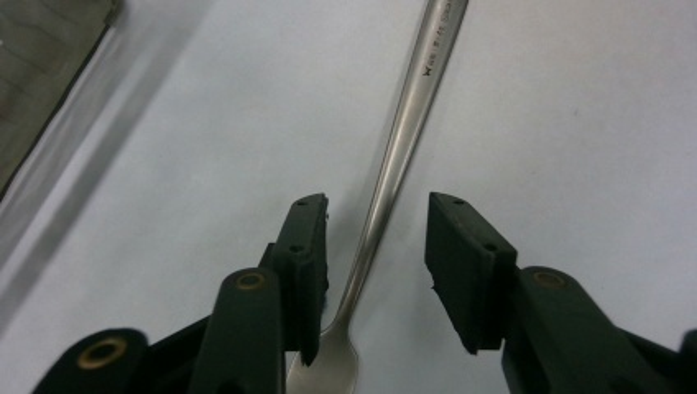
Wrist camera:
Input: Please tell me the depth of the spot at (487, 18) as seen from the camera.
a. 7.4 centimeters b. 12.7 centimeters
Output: b
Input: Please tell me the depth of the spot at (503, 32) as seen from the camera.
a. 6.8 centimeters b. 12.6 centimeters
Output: b
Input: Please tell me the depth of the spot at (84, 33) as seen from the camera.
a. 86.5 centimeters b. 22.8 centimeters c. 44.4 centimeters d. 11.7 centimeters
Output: d
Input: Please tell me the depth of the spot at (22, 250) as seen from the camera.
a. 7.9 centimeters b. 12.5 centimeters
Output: b
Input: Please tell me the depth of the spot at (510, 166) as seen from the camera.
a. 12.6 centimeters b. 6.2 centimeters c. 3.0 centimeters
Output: a
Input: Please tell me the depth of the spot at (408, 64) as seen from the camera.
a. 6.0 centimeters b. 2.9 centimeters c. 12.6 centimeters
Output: c
